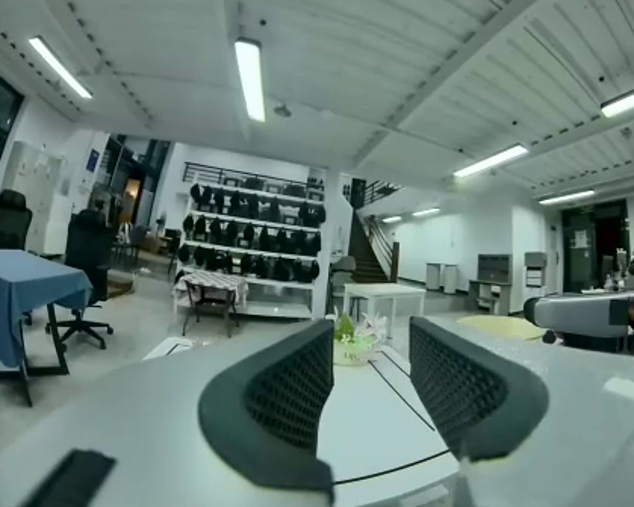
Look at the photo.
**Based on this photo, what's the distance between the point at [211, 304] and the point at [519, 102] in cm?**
439 cm

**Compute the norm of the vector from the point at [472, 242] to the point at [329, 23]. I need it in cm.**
509 cm

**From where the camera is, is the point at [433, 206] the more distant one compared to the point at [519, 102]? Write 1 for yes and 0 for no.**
1

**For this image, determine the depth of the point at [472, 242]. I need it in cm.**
449 cm

